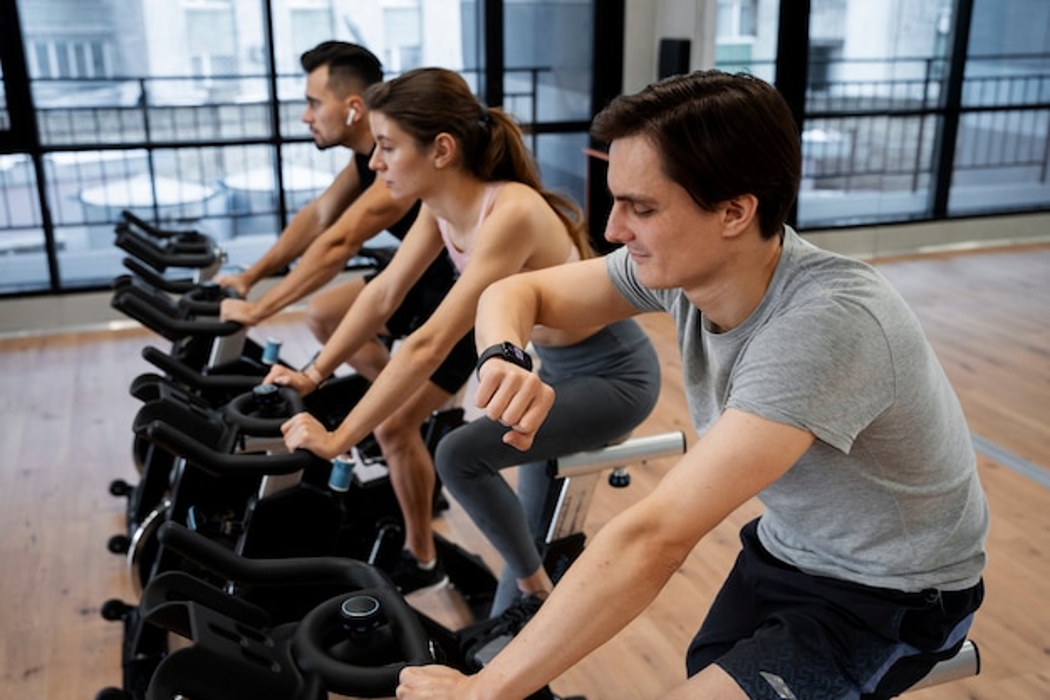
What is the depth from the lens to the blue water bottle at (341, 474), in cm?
209.2
